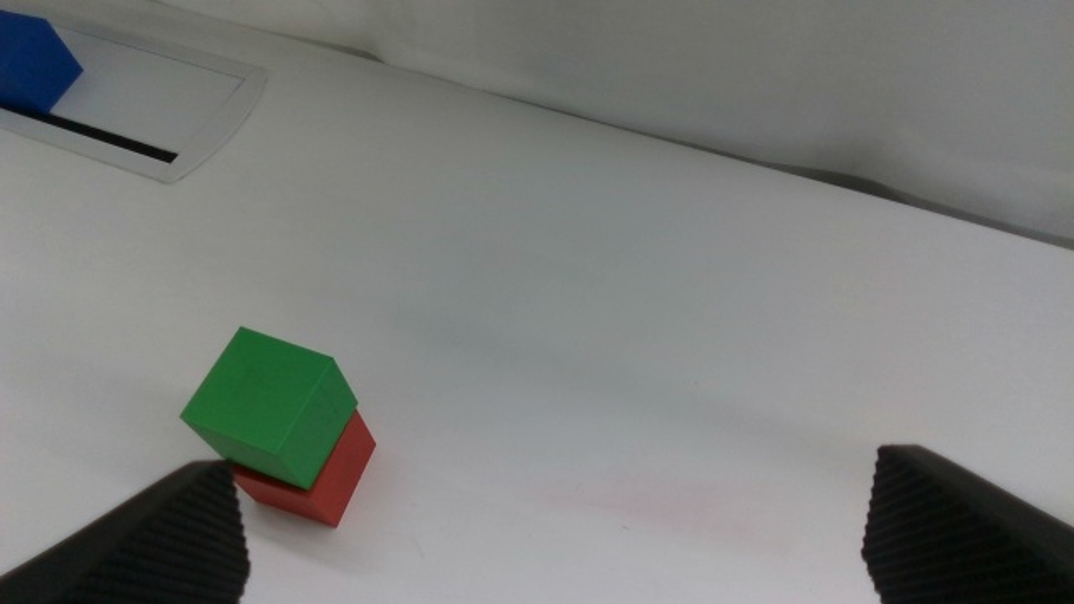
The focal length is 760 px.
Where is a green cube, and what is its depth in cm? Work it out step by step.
Position in the image: (271, 408)
Edges: (210, 370), (336, 440)
Span in pixels = sqrt((336 - 210)**2 + (440 - 370)**2) = 144 px
True span ~ 6.7 cm
Depth = focal length * true span / span in pixels = 760 * 6.7 / 144 = 35.4 cm
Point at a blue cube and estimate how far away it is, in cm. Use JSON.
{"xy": [39, 66], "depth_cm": 57.3}
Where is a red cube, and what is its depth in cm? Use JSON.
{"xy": [319, 504], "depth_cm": 38.2}
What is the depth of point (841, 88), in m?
0.485
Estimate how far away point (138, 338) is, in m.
0.480
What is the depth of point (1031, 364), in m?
0.448
